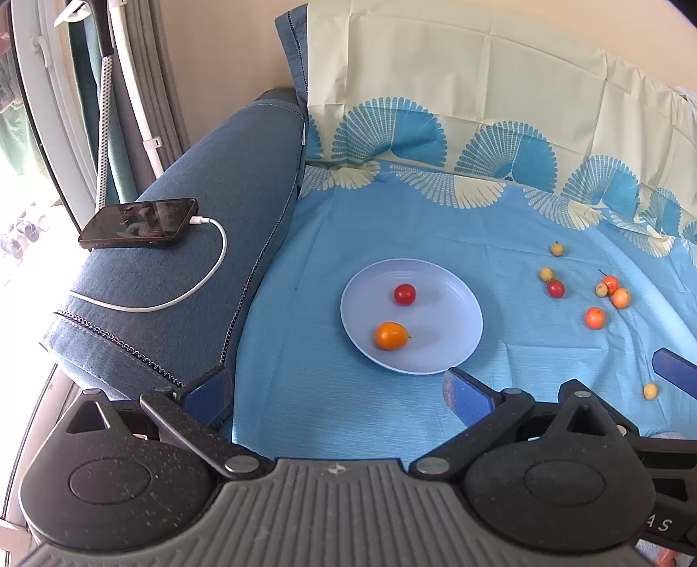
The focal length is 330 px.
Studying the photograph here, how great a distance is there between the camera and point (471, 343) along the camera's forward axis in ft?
1.300

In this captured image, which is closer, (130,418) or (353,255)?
(130,418)

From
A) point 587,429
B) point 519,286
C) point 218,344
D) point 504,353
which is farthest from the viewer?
point 519,286

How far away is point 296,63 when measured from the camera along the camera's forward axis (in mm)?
612

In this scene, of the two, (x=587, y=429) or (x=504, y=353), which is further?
(x=504, y=353)

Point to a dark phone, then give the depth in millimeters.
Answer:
(140, 223), 320 millimeters

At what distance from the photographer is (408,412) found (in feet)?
1.165

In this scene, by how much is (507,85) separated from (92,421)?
80.9 centimetres

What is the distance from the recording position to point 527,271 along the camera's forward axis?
50.6 centimetres

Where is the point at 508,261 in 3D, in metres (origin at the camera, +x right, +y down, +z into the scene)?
(0.301, -0.054, 0.524)

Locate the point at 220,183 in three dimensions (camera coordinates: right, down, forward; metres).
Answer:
(-0.167, -0.153, 0.417)

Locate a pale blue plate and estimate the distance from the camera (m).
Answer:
(453, 305), 0.451 m

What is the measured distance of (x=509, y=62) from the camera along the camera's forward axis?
0.501m

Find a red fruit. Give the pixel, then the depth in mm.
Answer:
[404, 293], 448 mm

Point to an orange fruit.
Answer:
(392, 335)

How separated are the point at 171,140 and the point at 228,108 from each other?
0.206 m

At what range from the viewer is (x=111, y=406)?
0.245ft

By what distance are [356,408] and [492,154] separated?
2.046ft

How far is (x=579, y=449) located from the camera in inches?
2.13

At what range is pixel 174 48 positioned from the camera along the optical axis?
0.683 m

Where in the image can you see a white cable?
[183, 297]

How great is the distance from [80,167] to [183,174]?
0.716 metres
